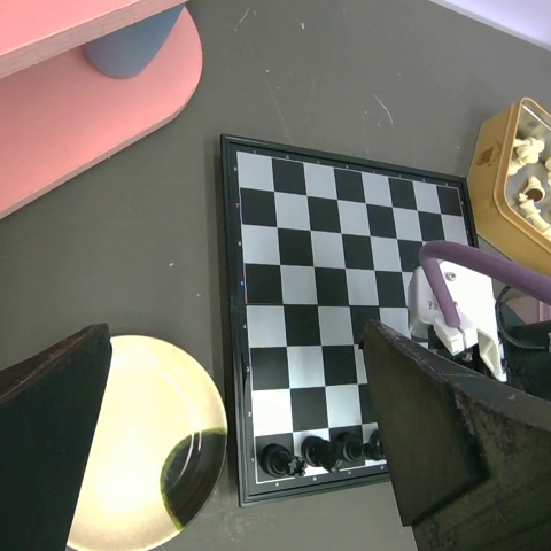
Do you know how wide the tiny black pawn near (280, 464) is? 2.3 cm
